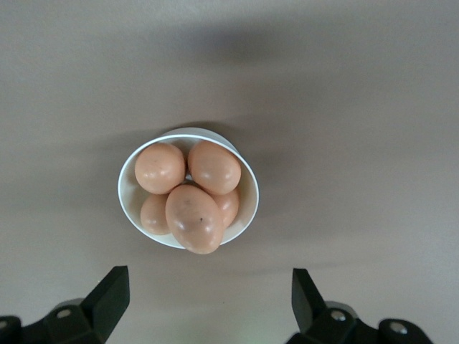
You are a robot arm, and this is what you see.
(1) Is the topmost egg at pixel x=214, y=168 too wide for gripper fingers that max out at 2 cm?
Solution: Yes.
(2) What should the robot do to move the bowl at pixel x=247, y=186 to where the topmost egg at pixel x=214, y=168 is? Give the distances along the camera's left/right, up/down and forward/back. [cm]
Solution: Left by 2.8 cm, then up by 1.6 cm, then back by 2.8 cm.
